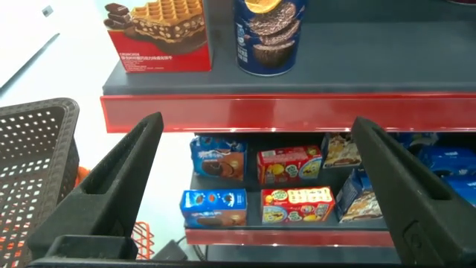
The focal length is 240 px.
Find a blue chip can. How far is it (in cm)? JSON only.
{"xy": [268, 18], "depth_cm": 21.6}
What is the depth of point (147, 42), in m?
0.239
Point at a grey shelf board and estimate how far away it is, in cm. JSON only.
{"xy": [361, 56], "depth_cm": 27.4}
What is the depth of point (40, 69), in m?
1.429
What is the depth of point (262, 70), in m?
0.253
